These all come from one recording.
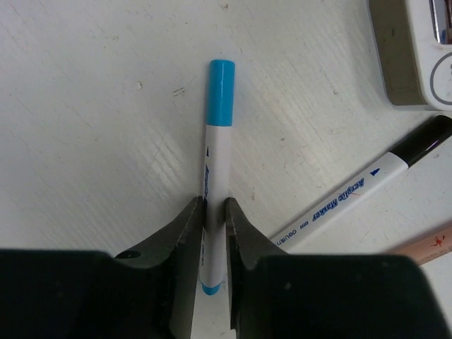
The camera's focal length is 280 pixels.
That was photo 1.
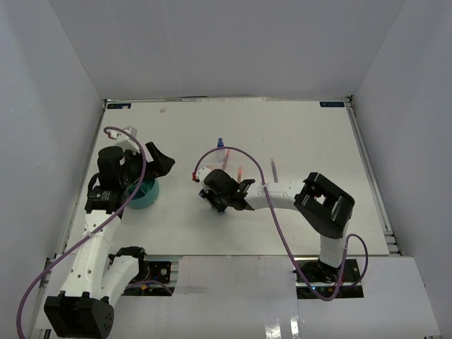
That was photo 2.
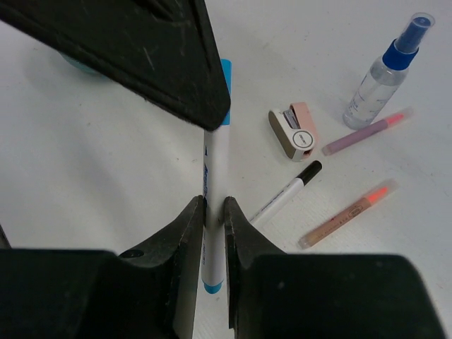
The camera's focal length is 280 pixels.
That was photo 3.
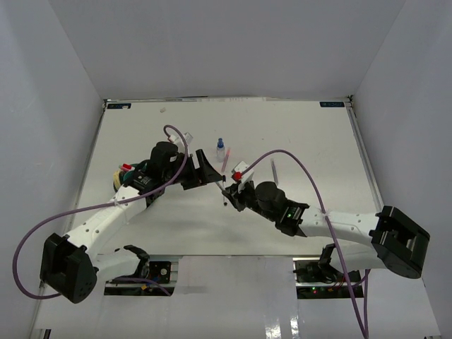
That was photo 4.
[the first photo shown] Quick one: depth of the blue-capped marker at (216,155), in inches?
5.4 in
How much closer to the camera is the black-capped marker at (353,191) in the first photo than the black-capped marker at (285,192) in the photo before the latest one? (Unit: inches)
5.7 in
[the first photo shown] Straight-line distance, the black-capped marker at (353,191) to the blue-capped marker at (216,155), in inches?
2.9 in
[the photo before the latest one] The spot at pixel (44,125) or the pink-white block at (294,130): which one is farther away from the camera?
The spot at pixel (44,125)
